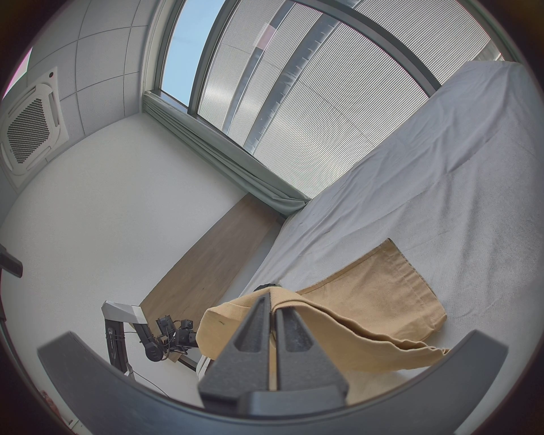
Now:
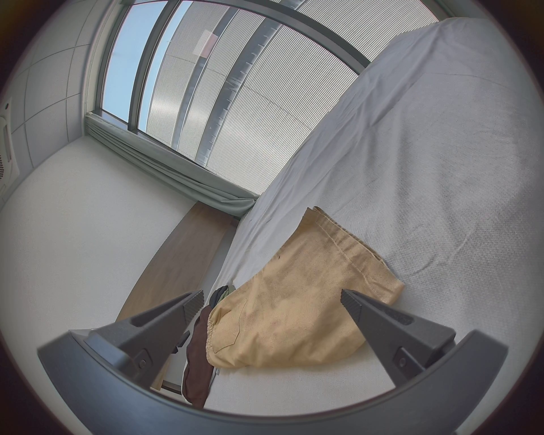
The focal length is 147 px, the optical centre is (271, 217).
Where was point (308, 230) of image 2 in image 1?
[379, 259]
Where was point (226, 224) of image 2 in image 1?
[272, 220]
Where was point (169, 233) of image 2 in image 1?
[217, 219]
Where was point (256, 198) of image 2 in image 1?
[306, 201]
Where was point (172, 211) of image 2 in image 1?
[223, 199]
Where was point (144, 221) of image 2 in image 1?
[195, 203]
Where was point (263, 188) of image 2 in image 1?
[313, 191]
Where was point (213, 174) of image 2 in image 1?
[269, 170]
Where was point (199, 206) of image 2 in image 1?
[249, 198]
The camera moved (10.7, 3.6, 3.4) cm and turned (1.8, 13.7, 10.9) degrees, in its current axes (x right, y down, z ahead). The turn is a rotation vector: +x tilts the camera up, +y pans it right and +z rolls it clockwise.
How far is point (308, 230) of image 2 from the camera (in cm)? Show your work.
In image 1: (379, 259)
Lens distortion: too large to triangulate
Depth ≈ 28.5 cm
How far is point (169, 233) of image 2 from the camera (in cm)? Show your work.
In image 1: (217, 219)
Lens distortion: too large to triangulate
Depth ≈ 103.3 cm
